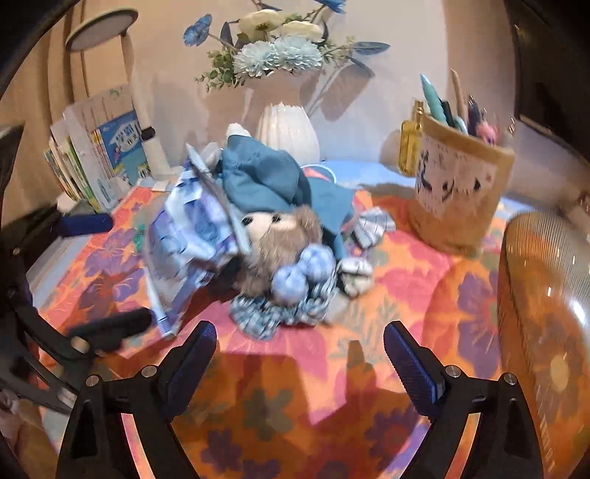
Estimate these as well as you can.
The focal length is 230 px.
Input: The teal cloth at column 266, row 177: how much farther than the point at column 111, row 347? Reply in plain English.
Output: 9.6 cm.
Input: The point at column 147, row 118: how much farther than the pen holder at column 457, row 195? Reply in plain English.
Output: 20.8 cm.
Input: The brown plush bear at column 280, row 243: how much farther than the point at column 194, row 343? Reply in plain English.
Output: 5.2 cm.
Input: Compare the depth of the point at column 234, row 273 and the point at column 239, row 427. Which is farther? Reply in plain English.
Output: It would be the point at column 234, row 273.
